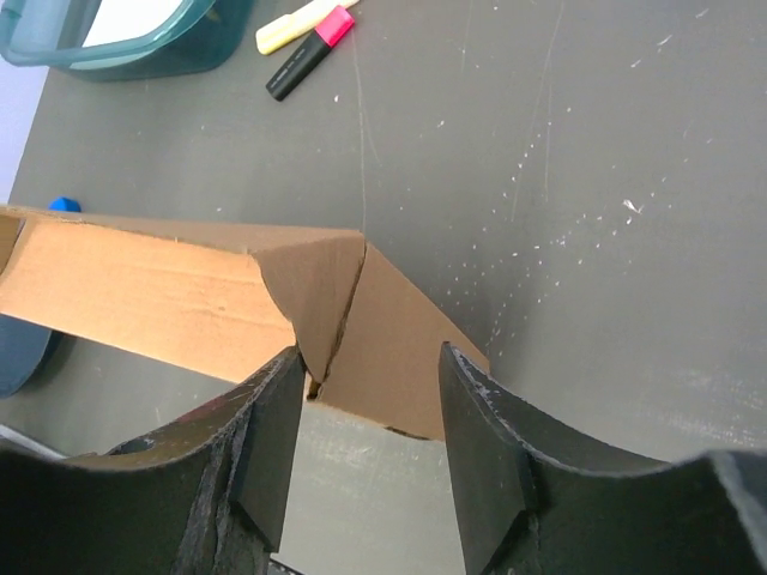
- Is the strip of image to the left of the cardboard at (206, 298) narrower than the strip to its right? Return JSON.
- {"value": "yes"}
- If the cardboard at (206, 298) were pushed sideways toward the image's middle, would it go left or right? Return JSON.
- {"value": "right"}
